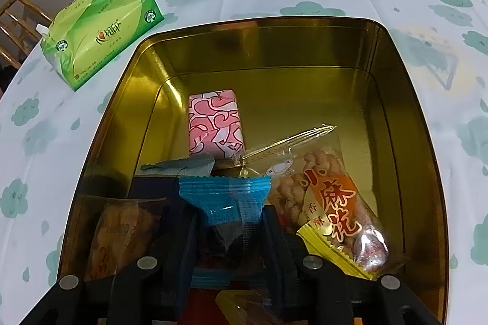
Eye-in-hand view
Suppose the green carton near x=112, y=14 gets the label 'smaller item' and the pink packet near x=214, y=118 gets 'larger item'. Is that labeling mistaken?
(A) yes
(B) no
(A) yes
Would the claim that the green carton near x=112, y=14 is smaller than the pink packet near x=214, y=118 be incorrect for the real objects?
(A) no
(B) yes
(B) yes
